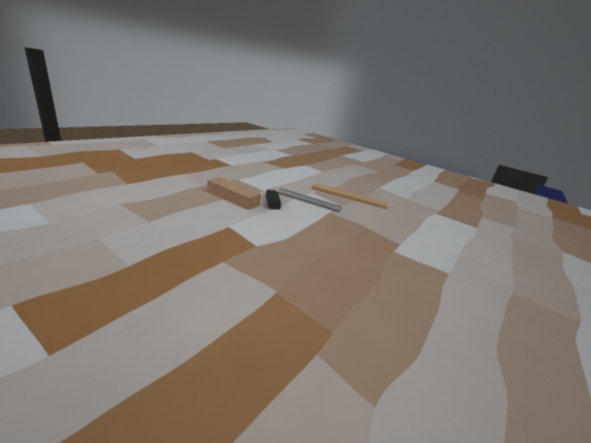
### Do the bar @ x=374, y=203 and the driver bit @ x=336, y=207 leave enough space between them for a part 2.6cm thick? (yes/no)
Yes

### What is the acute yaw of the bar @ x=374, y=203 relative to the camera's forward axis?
73°

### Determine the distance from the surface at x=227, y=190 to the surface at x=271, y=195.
5.0cm

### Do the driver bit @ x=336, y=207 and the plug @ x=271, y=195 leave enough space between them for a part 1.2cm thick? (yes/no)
No

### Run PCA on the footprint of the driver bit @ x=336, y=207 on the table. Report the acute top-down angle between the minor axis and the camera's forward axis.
24°

